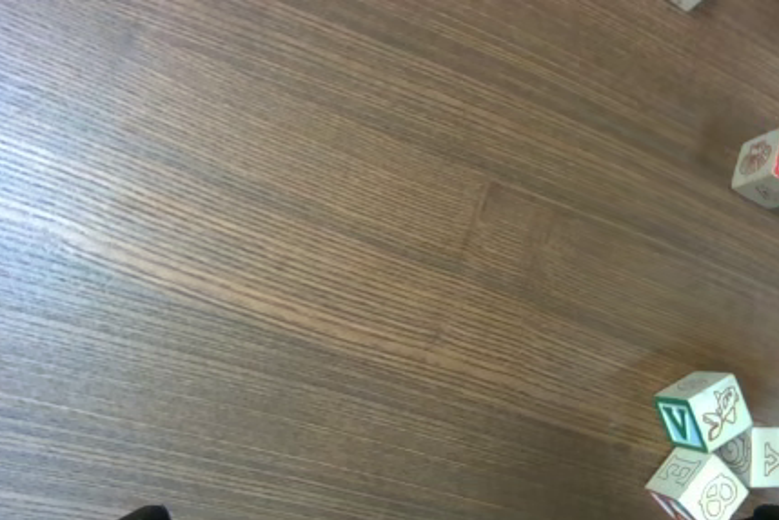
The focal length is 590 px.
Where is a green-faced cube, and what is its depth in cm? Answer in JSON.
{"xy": [703, 410], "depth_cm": 28.3}
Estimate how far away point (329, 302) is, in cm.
26.1
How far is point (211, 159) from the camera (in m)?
0.248
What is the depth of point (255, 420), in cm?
25.0
